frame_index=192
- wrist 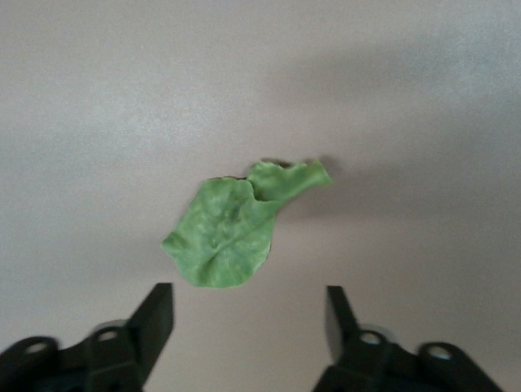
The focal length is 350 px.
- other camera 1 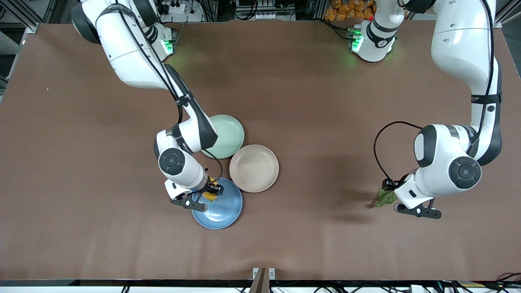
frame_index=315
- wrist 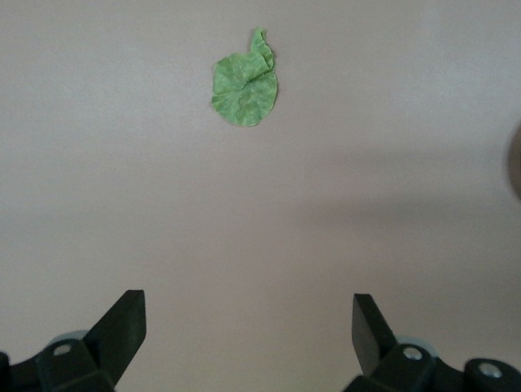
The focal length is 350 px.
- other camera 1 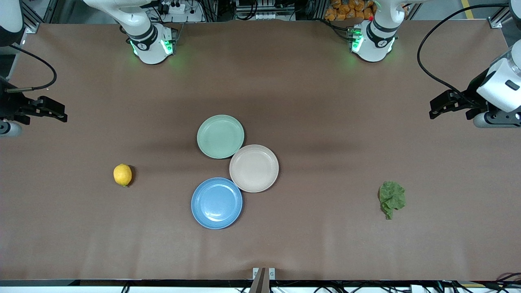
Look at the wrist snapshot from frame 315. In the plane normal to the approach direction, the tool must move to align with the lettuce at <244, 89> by 33 mm left and 165 mm up.
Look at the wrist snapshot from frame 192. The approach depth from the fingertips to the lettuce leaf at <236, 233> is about 113 mm.
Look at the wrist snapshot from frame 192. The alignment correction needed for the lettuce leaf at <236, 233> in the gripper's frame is 18 mm left and 9 mm up.
